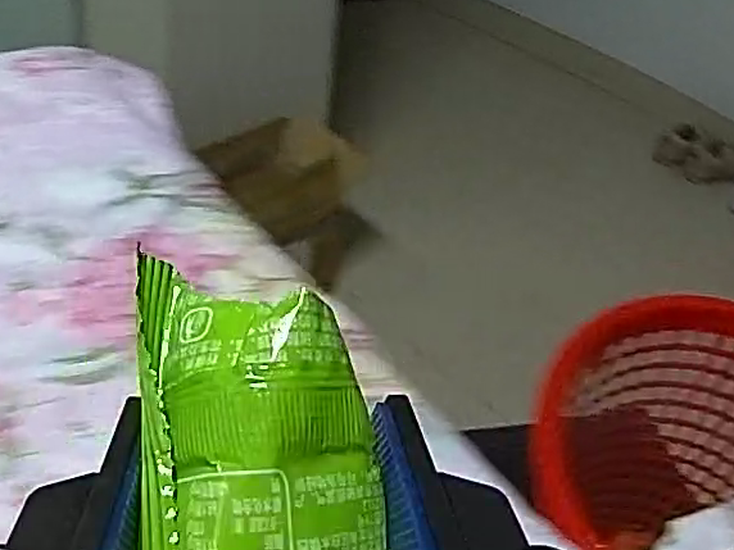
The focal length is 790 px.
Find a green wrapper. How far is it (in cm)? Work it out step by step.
Location: (262, 514)
Opposite edges: (141, 469), (377, 473)
Span in the image = √((377 - 141)² + (473 - 469)²) = 236 px
True span ≈ 3.0 cm
Depth = focal length · true span / span in the image = 790 · 3.0 / 236 = 10.0 cm
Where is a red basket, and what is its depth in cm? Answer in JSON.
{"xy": [676, 405], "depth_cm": 37.4}
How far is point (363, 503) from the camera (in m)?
0.096
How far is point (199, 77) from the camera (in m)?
1.156
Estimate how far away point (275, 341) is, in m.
0.106
